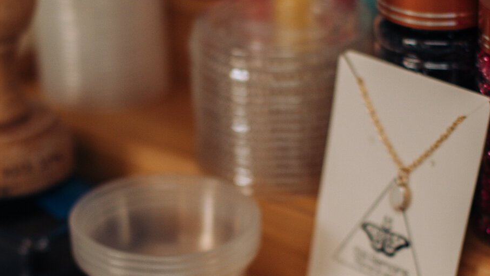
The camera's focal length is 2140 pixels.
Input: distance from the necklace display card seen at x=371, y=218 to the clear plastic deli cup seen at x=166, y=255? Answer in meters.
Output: about 0.070 metres
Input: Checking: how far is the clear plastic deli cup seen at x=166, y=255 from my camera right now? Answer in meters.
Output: about 0.695 metres
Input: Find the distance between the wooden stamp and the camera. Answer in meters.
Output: about 0.716 metres
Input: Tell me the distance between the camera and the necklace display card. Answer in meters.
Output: about 0.673 metres
